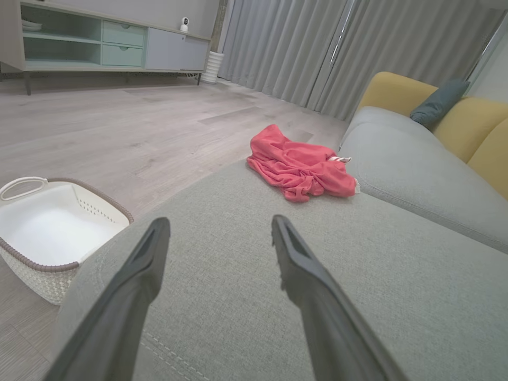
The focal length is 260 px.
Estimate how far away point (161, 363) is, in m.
0.195
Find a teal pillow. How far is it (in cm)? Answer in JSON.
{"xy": [441, 101], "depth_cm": 198.7}
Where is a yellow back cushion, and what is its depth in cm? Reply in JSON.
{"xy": [476, 114], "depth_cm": 150.0}
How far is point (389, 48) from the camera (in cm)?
302.9
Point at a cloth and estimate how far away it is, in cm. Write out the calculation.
Location: (290, 163)
Edges: (252, 149), (353, 194)
Size in pixels = √((353 - 252)² + (194 - 149)²) = 111 px
Physical size ≈ 20.0 cm
Depth = focal length × physical size / size in pixels = 260 × 20.0 / 111 = 46.8 cm
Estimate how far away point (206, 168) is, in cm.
130.0
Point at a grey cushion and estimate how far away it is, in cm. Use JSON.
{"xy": [457, 306], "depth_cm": 27.5}
